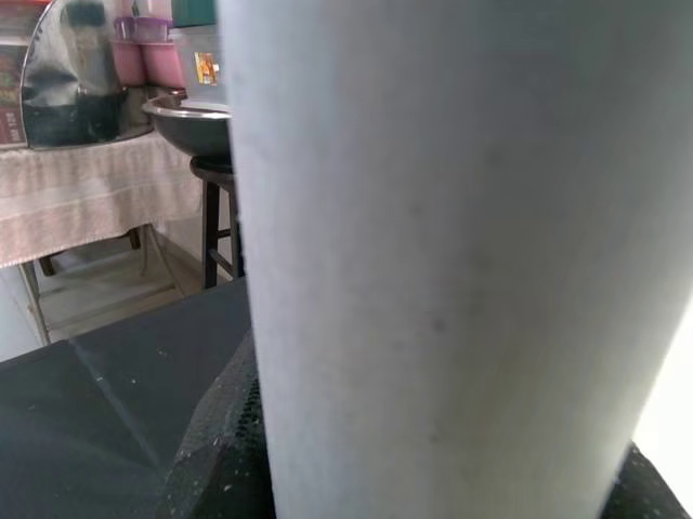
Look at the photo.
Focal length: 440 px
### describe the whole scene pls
A large, smooth grey cylinder-like object fills most of the view up close, with a dark surface at the lower left. Behind it on the left are a cloth-covered table, a dark stool with a metal bowl on it, and some plastic containers. The right edge is washed out by bright light.

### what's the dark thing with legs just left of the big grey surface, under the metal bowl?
It's a dark stool.

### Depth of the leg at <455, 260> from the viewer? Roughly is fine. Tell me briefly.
The leg at <455, 260> lies at roughly 4 centimeters from the camera.

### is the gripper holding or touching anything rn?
Can't tell for sure, since no gripper fingers are clearly visible and a big grey surface blocks most of the view.

